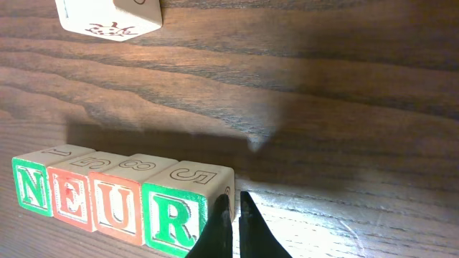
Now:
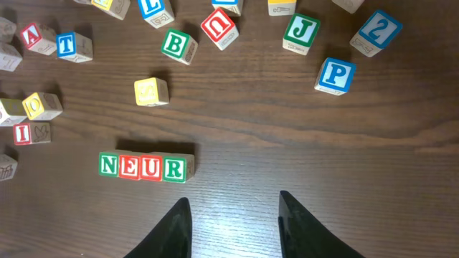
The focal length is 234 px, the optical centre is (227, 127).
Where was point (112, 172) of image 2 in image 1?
[40, 205]
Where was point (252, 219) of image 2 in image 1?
out of view
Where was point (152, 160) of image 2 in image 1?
[116, 189]
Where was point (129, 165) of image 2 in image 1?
[69, 195]
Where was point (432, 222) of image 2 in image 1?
out of view
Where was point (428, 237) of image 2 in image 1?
out of view
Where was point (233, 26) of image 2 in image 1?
out of view
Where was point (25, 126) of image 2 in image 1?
out of view
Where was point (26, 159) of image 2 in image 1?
out of view
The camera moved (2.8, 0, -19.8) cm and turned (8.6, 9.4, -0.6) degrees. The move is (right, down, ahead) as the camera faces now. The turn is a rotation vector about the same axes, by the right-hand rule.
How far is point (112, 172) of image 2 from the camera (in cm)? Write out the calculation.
Match in image 1: (40, 205)
Lens distortion: small
Corrected for the turn = (40, 205) rotated by (-8.6, -9.4, 0.6) degrees = (-53, 262)
Disparity in x = -53 - 112 = -165 px
Pixels from centre = -53 - 227 = -280 px
Depth = (focal length * move right - pixels from centre * move ahead) / disparity = (234 * 2.8 - (-280) * (-19.8)) / (-165) = (655.2 - 5544) / (-165) = -4888.8 / (-165) = 29.6 cm
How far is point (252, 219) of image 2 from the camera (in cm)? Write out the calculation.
Match in image 1: out of view, so can't triangulate
Depth ≈ 29.0 cm
